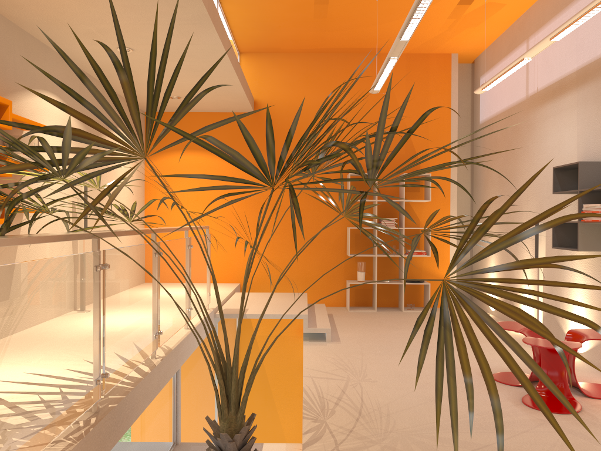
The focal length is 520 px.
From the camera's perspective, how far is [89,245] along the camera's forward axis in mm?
5900

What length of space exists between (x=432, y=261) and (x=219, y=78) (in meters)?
4.16

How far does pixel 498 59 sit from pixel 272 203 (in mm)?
3789

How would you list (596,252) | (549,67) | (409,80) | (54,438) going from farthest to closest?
(409,80), (549,67), (596,252), (54,438)

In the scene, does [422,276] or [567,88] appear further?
[422,276]

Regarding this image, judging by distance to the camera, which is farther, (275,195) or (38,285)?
(275,195)

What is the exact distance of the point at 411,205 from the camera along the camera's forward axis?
311 inches

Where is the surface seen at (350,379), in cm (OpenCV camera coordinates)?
(41, 128, 431)

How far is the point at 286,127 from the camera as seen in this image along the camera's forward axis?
791cm

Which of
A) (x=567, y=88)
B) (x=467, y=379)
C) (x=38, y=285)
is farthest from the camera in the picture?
(x=567, y=88)

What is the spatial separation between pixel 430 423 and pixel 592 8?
3060mm

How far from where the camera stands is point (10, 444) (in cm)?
179

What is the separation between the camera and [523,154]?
633 centimetres

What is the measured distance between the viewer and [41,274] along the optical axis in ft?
6.52

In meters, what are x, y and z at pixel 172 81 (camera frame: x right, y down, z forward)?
(-0.50, -0.57, 2.04)

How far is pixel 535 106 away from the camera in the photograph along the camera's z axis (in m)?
6.00

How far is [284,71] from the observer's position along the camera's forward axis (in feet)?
25.9

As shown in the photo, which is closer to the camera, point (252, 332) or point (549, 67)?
point (549, 67)

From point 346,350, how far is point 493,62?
4.70 m

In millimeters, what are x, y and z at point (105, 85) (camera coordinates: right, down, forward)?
(-703, -505, 1876)

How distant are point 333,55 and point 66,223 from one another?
600cm

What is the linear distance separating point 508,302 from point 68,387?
5863 millimetres

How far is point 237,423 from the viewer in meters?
2.58
